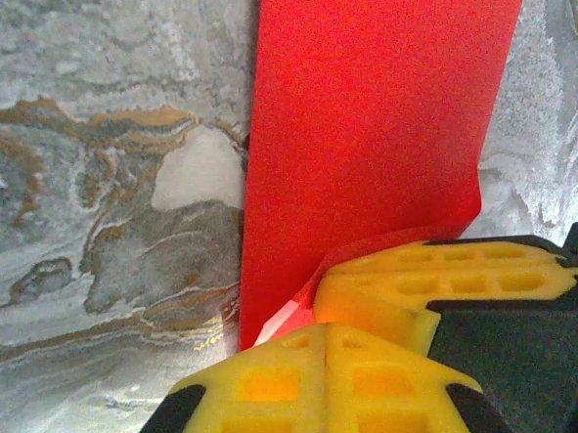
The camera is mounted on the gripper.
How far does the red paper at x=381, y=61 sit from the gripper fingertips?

about 7.2 cm

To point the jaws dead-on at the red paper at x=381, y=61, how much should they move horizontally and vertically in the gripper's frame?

right: 1.5 cm and up: 6.2 cm

